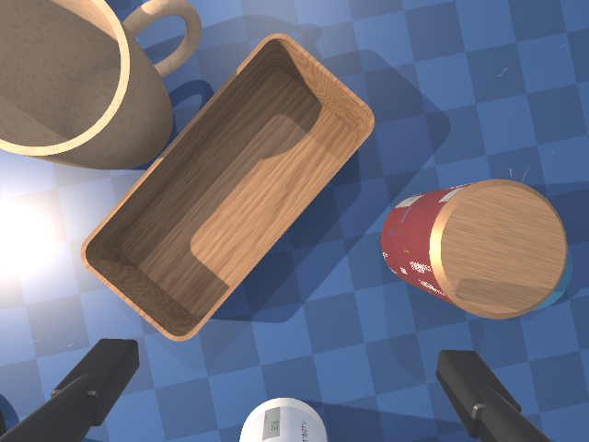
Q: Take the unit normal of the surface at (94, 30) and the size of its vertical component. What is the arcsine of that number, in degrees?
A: 3°
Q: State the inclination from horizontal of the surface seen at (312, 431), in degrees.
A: 90°
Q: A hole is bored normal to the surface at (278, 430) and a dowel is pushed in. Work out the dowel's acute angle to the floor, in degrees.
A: 0°
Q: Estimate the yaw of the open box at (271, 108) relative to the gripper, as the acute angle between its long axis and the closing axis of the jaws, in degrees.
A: 51°
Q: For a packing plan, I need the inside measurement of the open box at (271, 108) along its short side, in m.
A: 0.086 m
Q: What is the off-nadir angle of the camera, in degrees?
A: 1°
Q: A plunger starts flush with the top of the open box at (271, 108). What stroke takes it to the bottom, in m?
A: 0.055 m
